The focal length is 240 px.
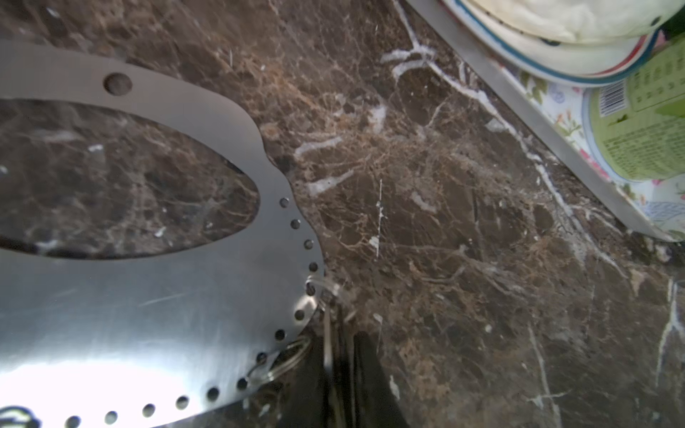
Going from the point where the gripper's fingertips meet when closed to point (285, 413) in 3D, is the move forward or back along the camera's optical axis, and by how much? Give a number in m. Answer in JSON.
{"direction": "back", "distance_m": 0.034}

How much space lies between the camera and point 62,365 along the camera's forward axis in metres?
0.077

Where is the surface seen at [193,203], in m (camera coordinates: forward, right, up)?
(0.094, -0.058, 0.004)

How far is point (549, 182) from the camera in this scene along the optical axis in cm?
14.6

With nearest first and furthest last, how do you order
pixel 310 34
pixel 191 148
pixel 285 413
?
pixel 285 413 → pixel 191 148 → pixel 310 34

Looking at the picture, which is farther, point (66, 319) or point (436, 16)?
point (436, 16)

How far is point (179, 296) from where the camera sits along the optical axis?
88 mm

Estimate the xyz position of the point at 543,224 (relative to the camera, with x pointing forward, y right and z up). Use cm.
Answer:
(14.0, 11.9, -0.6)

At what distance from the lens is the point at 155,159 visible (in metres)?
0.092

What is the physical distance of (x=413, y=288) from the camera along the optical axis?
0.373 feet

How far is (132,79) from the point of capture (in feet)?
0.306

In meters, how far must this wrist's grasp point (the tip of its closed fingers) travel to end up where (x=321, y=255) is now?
0.036

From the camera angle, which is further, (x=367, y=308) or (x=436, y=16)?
(x=436, y=16)

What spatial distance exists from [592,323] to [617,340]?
0.073ft

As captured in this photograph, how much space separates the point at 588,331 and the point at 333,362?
154 millimetres

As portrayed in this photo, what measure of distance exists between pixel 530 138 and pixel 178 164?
0.189 meters

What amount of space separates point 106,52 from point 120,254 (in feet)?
0.240

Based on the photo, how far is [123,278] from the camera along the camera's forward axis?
8.4cm

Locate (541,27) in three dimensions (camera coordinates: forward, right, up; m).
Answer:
(0.119, 0.100, 0.086)

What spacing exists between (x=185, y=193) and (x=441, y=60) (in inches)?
5.71

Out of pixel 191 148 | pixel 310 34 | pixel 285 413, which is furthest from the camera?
pixel 310 34

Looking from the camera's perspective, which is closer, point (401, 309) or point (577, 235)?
point (401, 309)

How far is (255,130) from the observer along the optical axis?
4.03 inches

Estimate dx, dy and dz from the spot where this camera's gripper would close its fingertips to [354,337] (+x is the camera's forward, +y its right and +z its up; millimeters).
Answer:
(6, 5, 1)

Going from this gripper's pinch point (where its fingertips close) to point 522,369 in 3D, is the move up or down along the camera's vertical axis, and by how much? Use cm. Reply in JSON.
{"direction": "down", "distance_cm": 2.5}

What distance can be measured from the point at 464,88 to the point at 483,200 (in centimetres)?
6.1

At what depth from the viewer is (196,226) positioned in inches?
3.67
